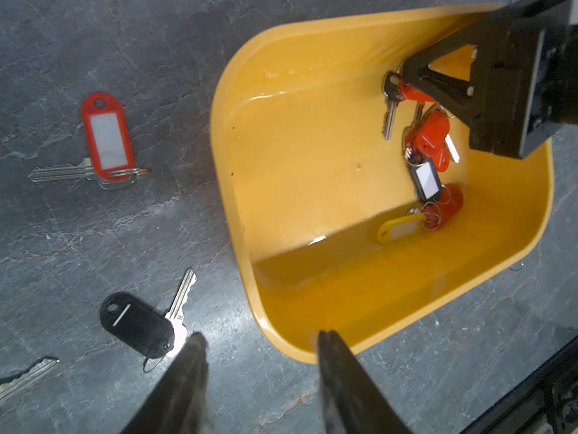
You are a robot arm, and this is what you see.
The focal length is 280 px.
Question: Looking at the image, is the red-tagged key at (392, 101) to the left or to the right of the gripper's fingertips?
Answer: Right.

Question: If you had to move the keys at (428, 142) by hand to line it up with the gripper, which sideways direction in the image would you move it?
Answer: Left.

